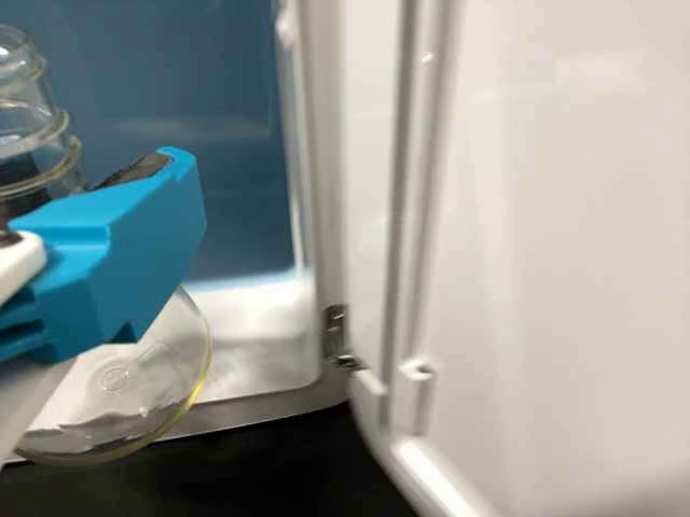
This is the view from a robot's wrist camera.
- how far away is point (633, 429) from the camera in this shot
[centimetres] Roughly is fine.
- 11 centimetres.
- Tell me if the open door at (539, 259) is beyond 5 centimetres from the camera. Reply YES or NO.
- YES.
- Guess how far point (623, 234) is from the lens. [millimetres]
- 95 millimetres.
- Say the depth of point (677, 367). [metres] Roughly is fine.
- 0.09 metres.
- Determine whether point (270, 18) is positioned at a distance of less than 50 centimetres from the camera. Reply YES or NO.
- YES.
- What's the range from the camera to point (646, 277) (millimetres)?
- 94 millimetres.
